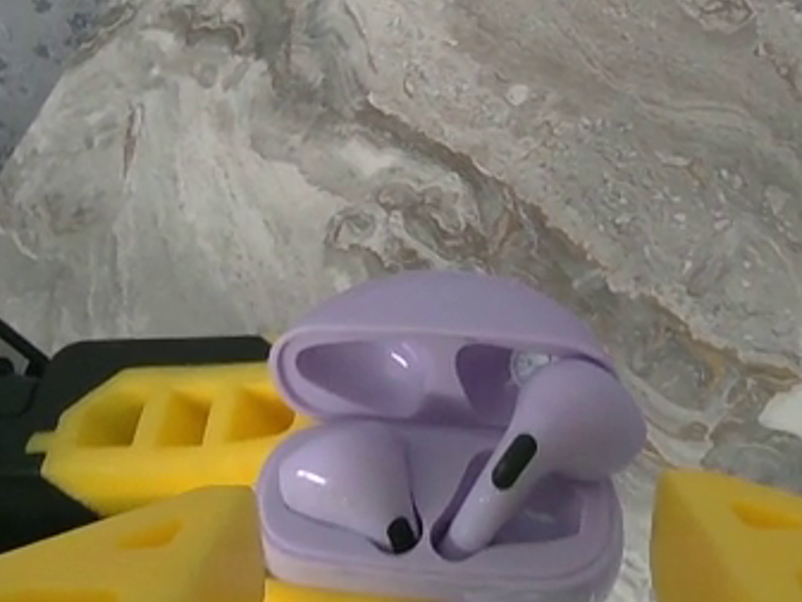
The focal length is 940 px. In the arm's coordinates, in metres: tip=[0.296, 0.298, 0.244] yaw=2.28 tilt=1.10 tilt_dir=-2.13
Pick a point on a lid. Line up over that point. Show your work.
Lid: pixel (442, 347)
Spot straight below the gripper: (581, 564)
Gap right in the picture: about -0.013 m
Gap up in the picture: about 0.027 m
Picture right, in the arm's axes = (cos(yaw), sin(yaw)) = (cos(2.28), sin(2.28)) = (-0.651, 0.759)
Picture up, in the arm's axes = (-sin(yaw), cos(yaw)) = (-0.759, -0.651)
Move = gap right * picture right + gap up * picture up = -0.013 * (-0.651, 0.759) + 0.027 * (-0.759, -0.651) = (-0.012, -0.027) m
Goal = tip + move = (0.296, 0.298) + (-0.012, -0.027) = (0.284, 0.271) m
Distance to move = sqrt((-0.012)^2 + (-0.027)^2) = 0.030 m
Lined up before moving (within 0.02 m)? 0.030 >= 0.02, so no
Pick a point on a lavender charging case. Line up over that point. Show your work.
Lavender charging case: pixel (442, 548)
Spot straight below the gripper: (581, 564)
Gap right in the picture: about -0.015 m
Gap up in the picture: about 0.002 m
Picture right, in the arm's axes = (cos(yaw), sin(yaw)) = (cos(2.28), sin(2.28)) = (-0.651, 0.759)
Picture up, in the arm's axes = (-sin(yaw), cos(yaw)) = (-0.759, -0.651)
Move = gap right * picture right + gap up * picture up = -0.015 * (-0.651, 0.759) + 0.002 * (-0.759, -0.651) = (0.008, -0.013) m
Goal = tip + move = (0.296, 0.298) + (0.008, -0.013) = (0.304, 0.285) m
Distance to move = sqrt(0.008^2 + (-0.013)^2) = 0.015 m
Lined up before moving (within 0.02 m)? 0.015 < 0.02, so yes
